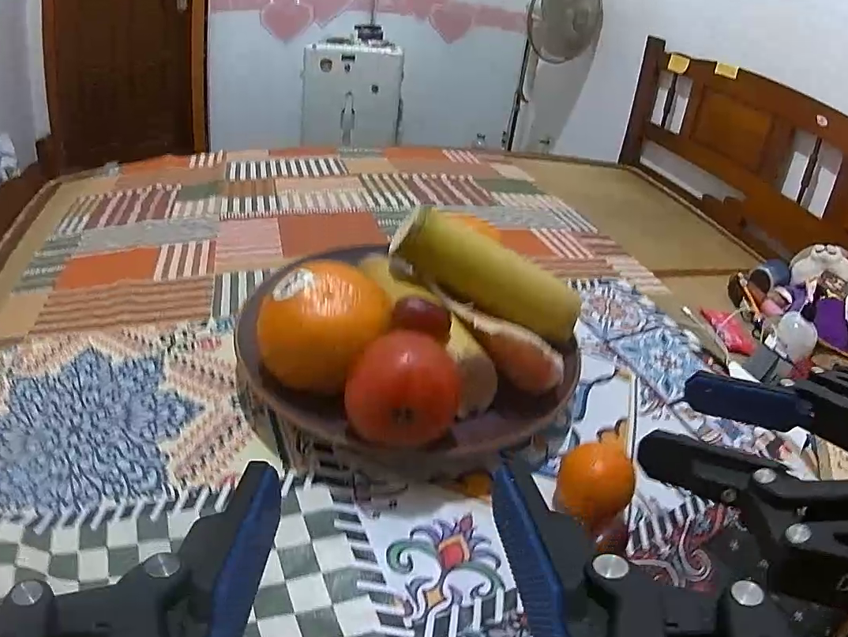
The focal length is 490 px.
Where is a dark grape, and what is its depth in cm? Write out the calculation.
Position in the image: (422, 315)
Edge pixels: (393, 308), (450, 325)
Size in the image = √((450 - 393)² + (325 - 308)²) = 59 px
Physical size ≈ 2.7 cm
Depth = focal length × physical size / size in the image = 490 × 2.7 / 59 = 22.4 cm
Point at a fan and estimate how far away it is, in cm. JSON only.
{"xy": [566, 13], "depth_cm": 140.1}
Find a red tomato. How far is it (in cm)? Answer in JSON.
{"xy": [402, 386], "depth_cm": 18.5}
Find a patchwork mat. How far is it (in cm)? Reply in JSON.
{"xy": [309, 219], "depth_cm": 87.0}
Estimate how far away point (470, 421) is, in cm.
23.4
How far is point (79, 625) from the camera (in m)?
0.060
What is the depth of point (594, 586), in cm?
7.1
